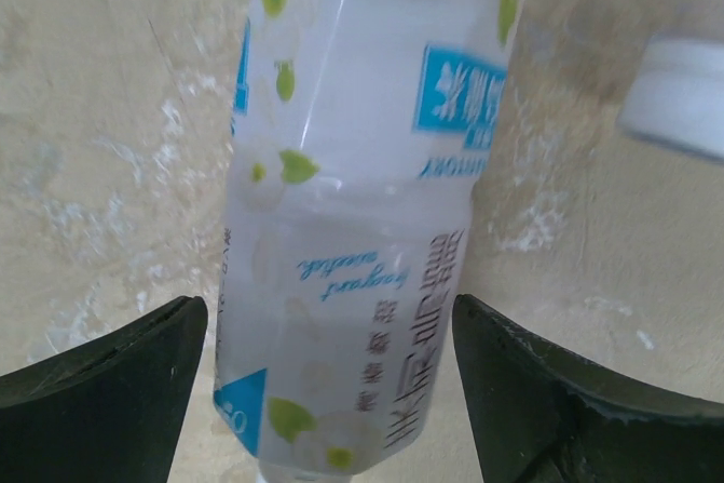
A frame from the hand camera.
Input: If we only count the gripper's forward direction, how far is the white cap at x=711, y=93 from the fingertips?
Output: 0.6 cm
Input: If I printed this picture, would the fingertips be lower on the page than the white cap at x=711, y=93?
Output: yes
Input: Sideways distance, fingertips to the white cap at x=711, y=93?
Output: right by 8.5 cm
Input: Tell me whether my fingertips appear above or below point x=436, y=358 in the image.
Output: above
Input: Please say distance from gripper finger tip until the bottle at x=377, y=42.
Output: 8.8 cm
